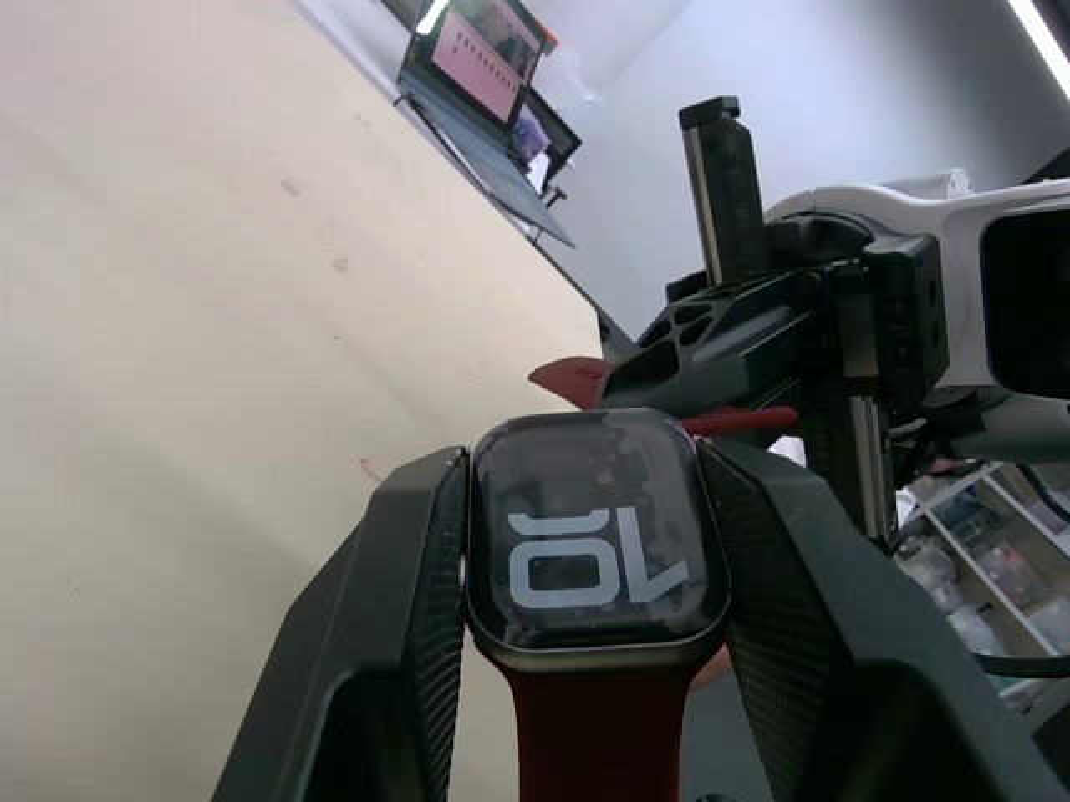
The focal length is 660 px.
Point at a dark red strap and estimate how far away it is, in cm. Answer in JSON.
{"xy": [596, 734], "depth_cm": 8.4}
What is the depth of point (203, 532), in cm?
15.3
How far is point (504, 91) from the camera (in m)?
1.12
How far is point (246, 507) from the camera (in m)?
0.17
